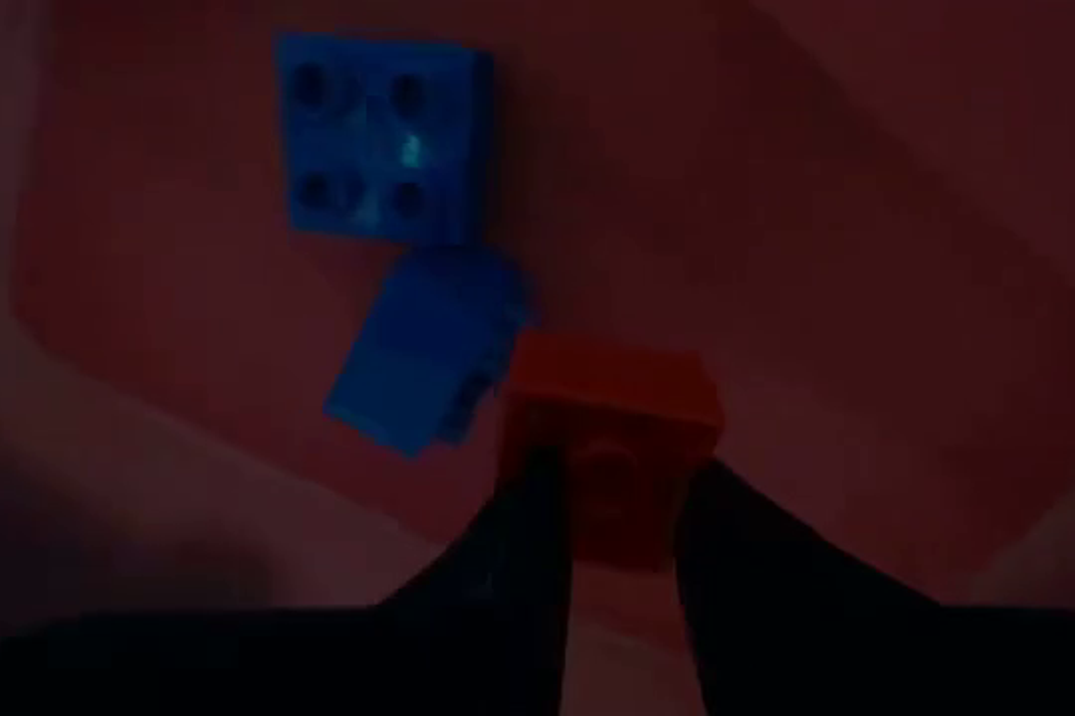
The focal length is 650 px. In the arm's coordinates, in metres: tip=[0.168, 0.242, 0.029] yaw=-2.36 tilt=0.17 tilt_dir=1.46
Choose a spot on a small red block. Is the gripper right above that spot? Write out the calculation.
Small red block: pixel (608, 420)
Going straight down, the gripper lands at: (625, 470)
Offset right in the picture ~ -0.003 m
Offset up in the picture ~ 0.016 m
Picture right, in the arm's axes = (cos(yaw), sin(yaw)) = (cos(-2.36), sin(-2.36)) = (-0.710, -0.704)
Picture up, in the arm's axes = (-sin(yaw), cos(yaw)) = (0.704, -0.710)
Move = offset right * picture right + offset up * picture up = -0.003 * (-0.710, -0.704) + 0.016 * (0.704, -0.710) = (0.013, -0.009) m
Goal = tip + move = (0.168, 0.242) + (0.013, -0.009) = (0.181, 0.233) m
Distance to move = sqrt(0.013**2 + (-0.009)**2) = 0.016 m
Lined up (within 0.02 m)? 0.016 < 0.02, so yes
